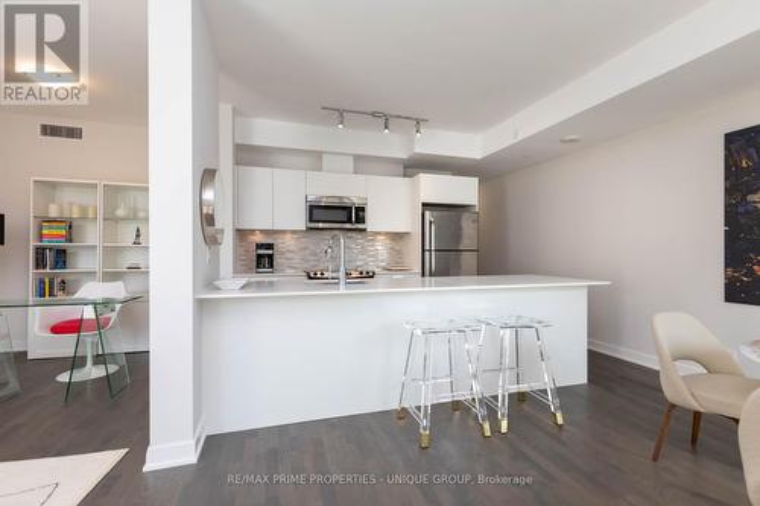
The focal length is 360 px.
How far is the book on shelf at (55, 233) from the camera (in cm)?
405.9
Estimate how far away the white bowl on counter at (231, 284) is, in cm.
247.3
